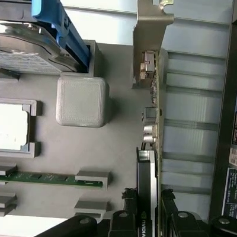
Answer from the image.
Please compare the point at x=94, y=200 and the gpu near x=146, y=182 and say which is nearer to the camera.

the gpu near x=146, y=182

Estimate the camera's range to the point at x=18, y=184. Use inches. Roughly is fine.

11 inches

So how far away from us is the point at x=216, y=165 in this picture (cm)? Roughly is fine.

26 centimetres

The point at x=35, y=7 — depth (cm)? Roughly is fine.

12 centimetres

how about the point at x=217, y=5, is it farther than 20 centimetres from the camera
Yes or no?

yes

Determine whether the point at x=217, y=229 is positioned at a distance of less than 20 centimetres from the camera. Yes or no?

yes

